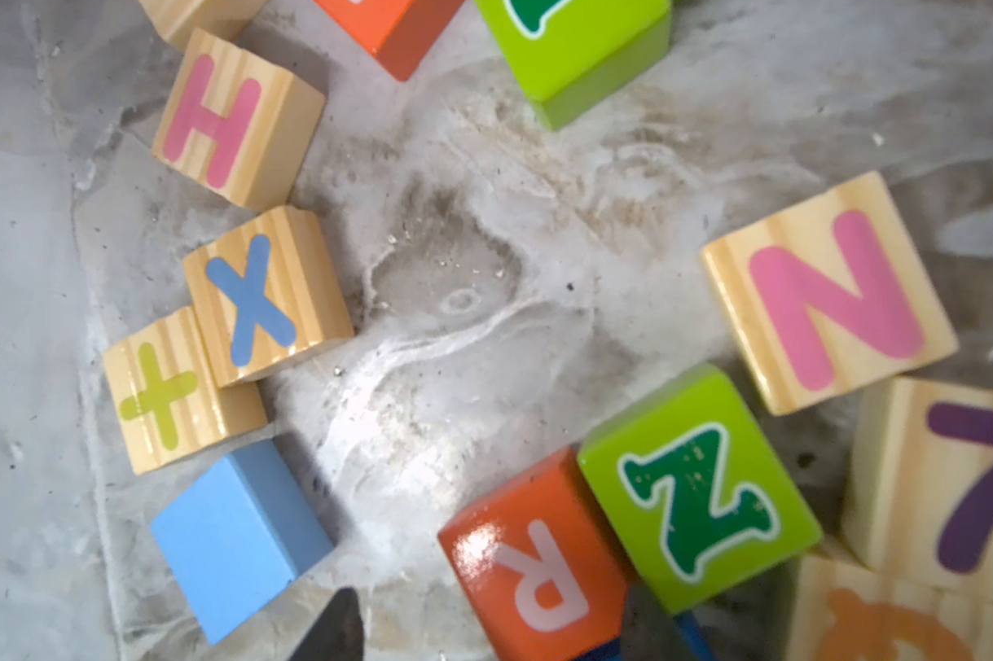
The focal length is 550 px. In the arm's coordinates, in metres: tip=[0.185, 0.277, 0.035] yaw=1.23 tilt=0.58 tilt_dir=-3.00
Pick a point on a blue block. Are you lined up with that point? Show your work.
Blue block: pixel (239, 536)
Where the gripper would land: (508, 594)
Error right in the image ≈ -0.061 m
Error up in the image ≈ 0.004 m
Image right, in the arm's axes = (cos(yaw), sin(yaw)) = (cos(1.23), sin(1.23)) = (0.334, 0.942)
Image up, in the arm's axes = (-sin(yaw), cos(yaw)) = (-0.942, 0.334)
Move = error right · image right + error up · image up = -0.061 · (0.334, 0.942) + 0.004 · (-0.942, 0.334) = (-0.024, -0.056) m
Target = tip + move = (0.185, 0.277) + (-0.024, -0.056) = (0.161, 0.221) m
Length of the move = √((-0.024)² + (-0.056)²) = 0.061 m
Lined up (within 0.02 m)? 0.061 ≥ 0.02, so no
